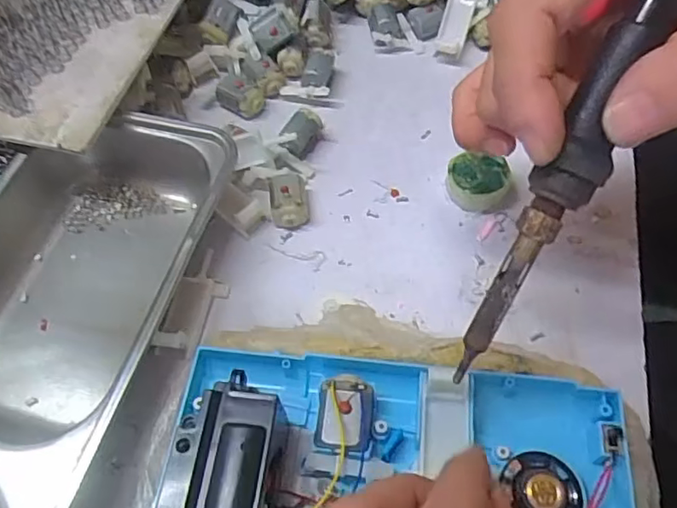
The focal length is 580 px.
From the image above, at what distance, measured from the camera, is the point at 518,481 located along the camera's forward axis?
0.677 ft

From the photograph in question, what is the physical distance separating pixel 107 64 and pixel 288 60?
0.351 feet

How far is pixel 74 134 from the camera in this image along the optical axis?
0.28m

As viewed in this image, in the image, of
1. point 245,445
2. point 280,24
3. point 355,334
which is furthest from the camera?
point 280,24

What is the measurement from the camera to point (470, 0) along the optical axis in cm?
36.8

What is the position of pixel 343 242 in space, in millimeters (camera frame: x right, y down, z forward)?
(2, -6, 305)

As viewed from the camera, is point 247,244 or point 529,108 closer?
point 529,108

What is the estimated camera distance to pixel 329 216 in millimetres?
314

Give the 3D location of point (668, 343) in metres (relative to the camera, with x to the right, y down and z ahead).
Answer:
(0.219, 0.059, 0.383)

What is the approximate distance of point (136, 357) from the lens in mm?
239

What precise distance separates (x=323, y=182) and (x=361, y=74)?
93 millimetres

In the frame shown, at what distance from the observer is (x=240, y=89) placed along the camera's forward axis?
1.131 ft

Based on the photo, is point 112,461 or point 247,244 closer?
point 112,461

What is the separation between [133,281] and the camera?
29.4 cm

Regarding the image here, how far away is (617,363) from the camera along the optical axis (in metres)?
0.27

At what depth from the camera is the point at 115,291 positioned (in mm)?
291

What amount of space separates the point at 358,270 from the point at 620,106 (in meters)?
0.16

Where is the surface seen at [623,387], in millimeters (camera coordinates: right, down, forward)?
(130, 61, 263)

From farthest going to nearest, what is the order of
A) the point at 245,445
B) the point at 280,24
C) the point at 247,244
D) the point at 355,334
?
the point at 280,24 → the point at 247,244 → the point at 355,334 → the point at 245,445

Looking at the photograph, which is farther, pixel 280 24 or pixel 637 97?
pixel 280 24

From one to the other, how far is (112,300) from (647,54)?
249 millimetres

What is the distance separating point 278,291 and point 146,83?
0.485ft

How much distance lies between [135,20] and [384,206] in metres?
0.17
